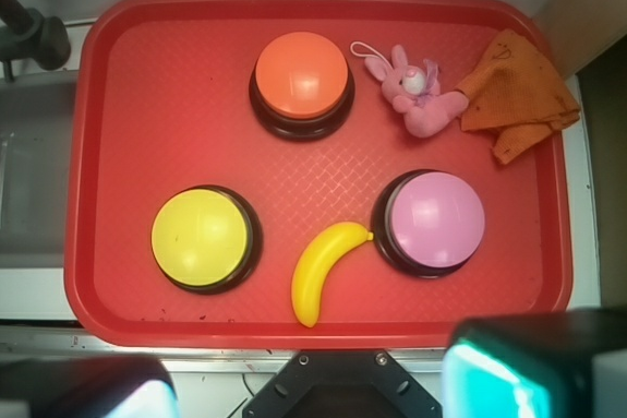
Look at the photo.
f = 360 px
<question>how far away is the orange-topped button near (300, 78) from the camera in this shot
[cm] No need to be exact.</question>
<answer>Estimated at 27 cm.</answer>
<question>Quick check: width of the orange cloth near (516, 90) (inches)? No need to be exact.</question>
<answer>About 3 in across.</answer>
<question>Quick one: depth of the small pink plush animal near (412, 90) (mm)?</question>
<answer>I'd estimate 271 mm.</answer>
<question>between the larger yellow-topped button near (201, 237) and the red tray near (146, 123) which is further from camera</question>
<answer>Farther: the red tray</answer>
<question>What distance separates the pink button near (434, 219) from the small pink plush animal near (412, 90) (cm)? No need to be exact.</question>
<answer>approx 10 cm</answer>
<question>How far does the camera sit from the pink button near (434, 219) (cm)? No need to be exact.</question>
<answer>Maybe 26 cm.</answer>
